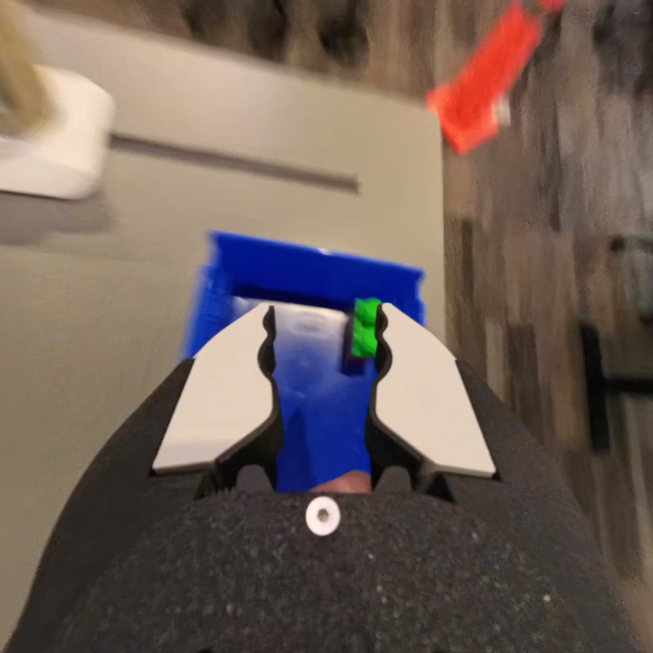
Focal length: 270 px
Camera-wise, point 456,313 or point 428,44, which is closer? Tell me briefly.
Point 456,313 is nearer the lens.
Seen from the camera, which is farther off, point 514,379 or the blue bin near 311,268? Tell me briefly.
Point 514,379 is the more distant one.
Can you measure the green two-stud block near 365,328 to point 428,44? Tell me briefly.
Estimated: 2.00 m.
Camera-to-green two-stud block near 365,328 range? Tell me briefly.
It's about 0.29 m away.
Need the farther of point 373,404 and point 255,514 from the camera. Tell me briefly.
I think point 373,404.
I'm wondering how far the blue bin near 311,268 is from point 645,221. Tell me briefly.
Approximately 2.22 m.
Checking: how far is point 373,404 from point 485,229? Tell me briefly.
Estimated: 1.54 m.
